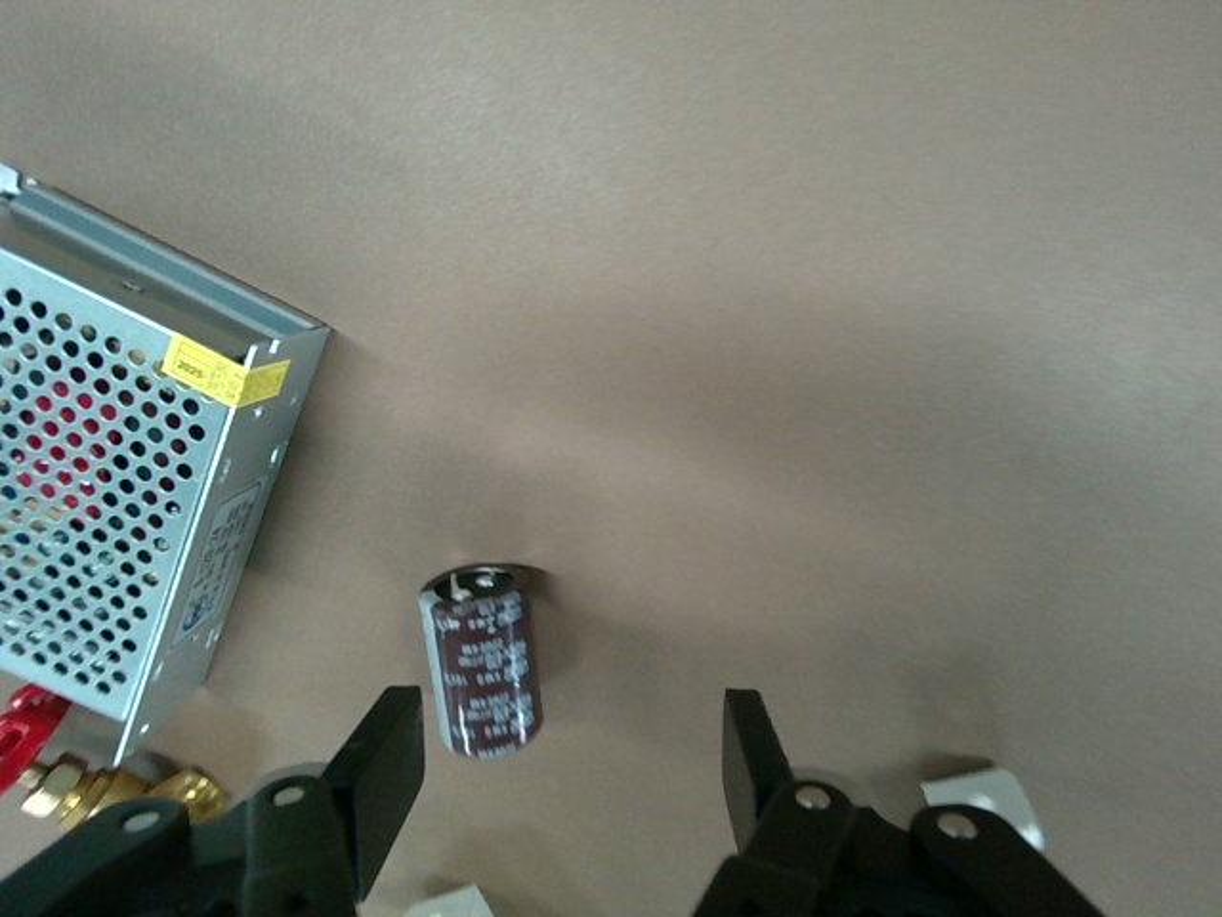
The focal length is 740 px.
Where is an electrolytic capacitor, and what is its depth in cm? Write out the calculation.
Position in the image: (478, 610)
Edge pixels: (468, 566), (498, 755)
Size in pixels = sqrt((498 - 468)^2 + (755 - 566)^2) = 191 px
Actual size: about 5.2 cm
Depth = focal length * actual size / size in pixels = 740 * 5.2 / 191 = 20.1 cm
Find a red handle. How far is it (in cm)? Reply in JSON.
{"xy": [35, 711], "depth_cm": 21.9}
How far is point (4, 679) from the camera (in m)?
0.243
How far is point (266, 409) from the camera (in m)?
0.185
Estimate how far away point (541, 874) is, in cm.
24.7
